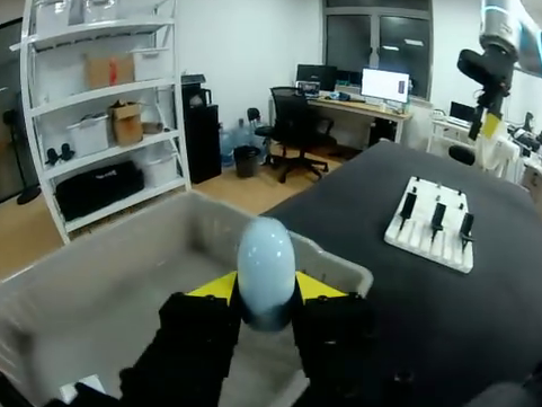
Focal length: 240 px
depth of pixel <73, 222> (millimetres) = 1240
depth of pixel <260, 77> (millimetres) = 2469
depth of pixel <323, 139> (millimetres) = 2048
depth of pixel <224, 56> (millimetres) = 2034
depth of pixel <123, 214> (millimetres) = 1566
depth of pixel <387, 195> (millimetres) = 447
